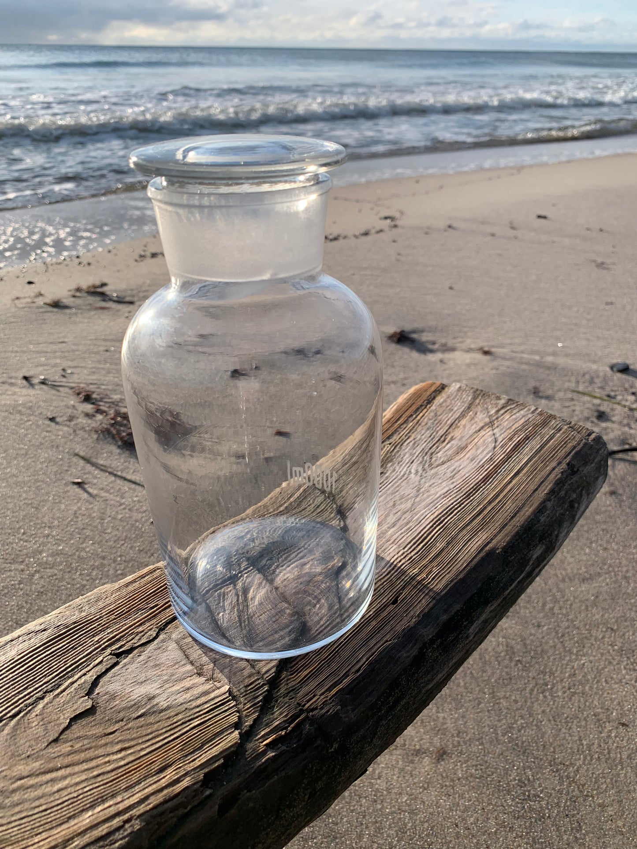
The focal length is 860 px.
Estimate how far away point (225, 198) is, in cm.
26.6
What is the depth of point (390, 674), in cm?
31.3
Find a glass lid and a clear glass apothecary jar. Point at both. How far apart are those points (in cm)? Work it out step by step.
Glass lid: pixel (237, 157), depth ≈ 25.8 cm
Clear glass apothecary jar: pixel (254, 398), depth ≈ 31.5 cm
Difference in the image plane ≈ 7.1 cm
Depth difference = 31.5 - 25.8 = 5.7 cm
Distance = √(difference in the image plane² + depth difference²) = √(7.1² + 5.7²) = 9.1 cm
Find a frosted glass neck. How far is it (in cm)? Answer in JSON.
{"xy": [241, 228], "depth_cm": 27.1}
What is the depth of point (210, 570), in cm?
34.7
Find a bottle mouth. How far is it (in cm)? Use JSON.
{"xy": [237, 191], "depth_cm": 26.3}
